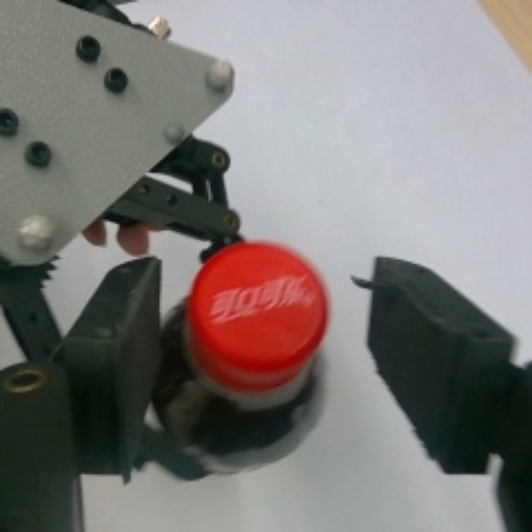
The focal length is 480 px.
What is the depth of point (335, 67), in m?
0.409
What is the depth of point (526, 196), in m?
0.363
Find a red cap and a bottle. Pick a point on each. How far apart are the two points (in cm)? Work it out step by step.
Red cap: at (258, 302), depth ≈ 10.9 cm
Bottle: at (271, 406), depth ≈ 13.2 cm
Gap across the image ≈ 3.1 cm
Depth gap = 13.2 - 10.9 = 2.3 cm
Straight-line distance = sqrt(gap across the image^2 + depth gap^2) = sqrt(3.1^2 + 2.3^2) = 3.9 cm
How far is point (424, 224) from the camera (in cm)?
35.1
